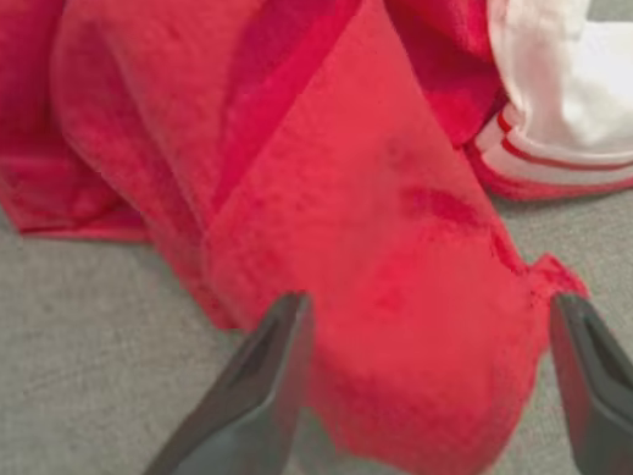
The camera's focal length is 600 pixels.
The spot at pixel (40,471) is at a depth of 6.3 inches.
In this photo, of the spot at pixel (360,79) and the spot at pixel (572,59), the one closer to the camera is the spot at pixel (360,79).
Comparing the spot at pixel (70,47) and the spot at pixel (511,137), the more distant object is the spot at pixel (511,137).
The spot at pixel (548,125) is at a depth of 7.0 inches.
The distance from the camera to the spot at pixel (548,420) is 7.0 inches.
